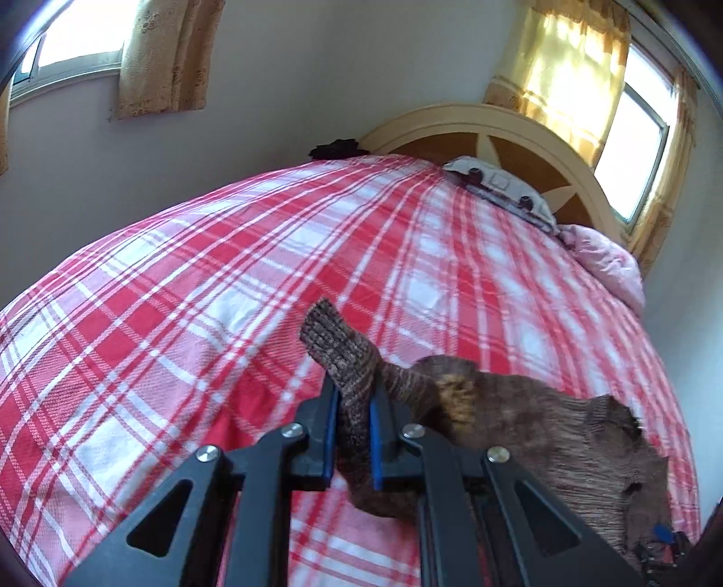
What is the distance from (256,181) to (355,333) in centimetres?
50.9

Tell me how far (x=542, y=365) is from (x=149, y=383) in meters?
0.394

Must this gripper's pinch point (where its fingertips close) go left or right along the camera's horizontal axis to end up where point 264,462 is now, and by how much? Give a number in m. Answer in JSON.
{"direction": "left", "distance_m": 0.023}

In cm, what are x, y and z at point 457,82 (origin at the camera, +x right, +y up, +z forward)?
(58.5, 127.0, 108.3)

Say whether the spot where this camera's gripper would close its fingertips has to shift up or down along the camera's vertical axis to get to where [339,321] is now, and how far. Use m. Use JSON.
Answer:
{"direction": "up", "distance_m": 0.029}

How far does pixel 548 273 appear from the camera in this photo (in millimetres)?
595

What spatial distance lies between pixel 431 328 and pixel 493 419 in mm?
118

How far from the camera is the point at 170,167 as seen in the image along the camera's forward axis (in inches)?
32.90

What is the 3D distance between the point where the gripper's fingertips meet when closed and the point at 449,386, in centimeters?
11.2

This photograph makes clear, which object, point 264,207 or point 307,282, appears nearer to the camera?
point 307,282

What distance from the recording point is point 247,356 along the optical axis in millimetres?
188

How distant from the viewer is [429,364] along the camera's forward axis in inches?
8.77

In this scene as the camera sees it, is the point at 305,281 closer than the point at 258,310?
No

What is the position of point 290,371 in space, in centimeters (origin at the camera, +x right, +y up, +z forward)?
(-4.6, -4.5, 19.3)

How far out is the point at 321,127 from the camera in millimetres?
1478

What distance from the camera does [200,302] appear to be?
0.212 meters

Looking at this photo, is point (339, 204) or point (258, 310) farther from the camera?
point (339, 204)

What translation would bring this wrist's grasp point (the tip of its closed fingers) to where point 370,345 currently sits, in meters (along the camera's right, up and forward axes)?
(0.007, 0.019, -0.014)

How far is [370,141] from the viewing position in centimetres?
141.7

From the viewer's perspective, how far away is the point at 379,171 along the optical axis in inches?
31.91

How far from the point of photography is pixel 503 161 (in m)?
1.196

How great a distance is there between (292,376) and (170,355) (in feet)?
0.300

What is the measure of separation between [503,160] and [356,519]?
1636mm

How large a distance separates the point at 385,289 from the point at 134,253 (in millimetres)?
291

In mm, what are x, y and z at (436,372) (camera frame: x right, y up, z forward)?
(67, -52, 214)

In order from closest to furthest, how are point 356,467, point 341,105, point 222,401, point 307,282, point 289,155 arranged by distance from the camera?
point 356,467 → point 222,401 → point 307,282 → point 341,105 → point 289,155

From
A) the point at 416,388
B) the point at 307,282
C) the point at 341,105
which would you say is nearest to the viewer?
the point at 416,388
